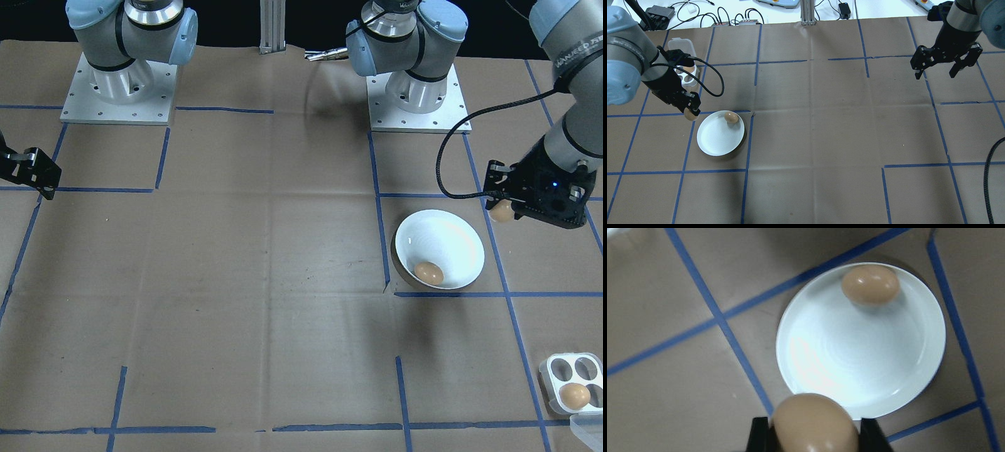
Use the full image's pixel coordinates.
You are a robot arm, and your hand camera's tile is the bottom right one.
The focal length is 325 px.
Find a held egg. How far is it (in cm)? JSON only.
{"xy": [815, 442], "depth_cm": 13.6}
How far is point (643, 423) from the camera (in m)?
0.393
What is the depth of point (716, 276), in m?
0.341
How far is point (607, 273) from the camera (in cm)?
33.9
